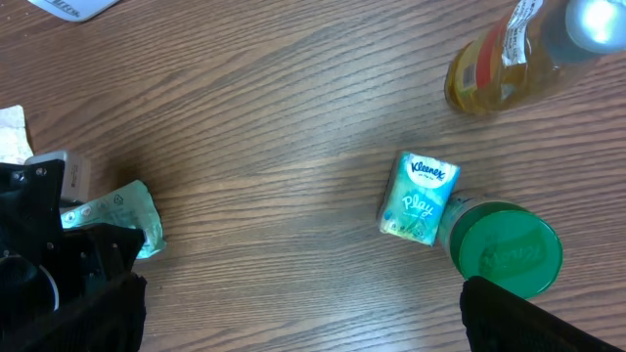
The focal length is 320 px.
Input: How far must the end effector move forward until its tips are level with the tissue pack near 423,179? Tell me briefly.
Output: Approx. 6.7 in.
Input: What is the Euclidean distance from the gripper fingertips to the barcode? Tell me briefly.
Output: It measures 7.9 in.
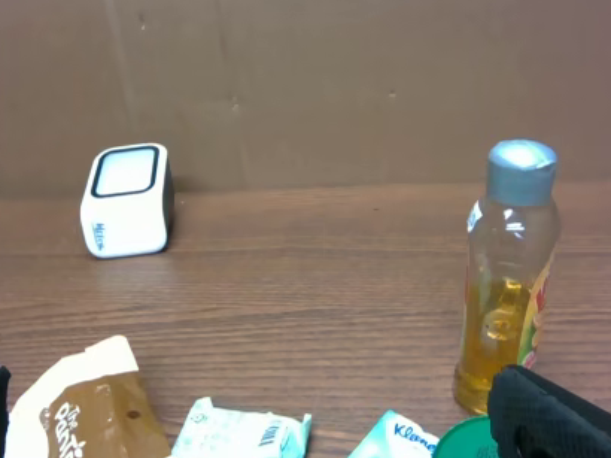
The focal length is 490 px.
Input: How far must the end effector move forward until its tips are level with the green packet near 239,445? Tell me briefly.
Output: Approx. 4.7 in.
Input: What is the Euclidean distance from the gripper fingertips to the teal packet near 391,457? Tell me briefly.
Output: It measures 7.5 in.
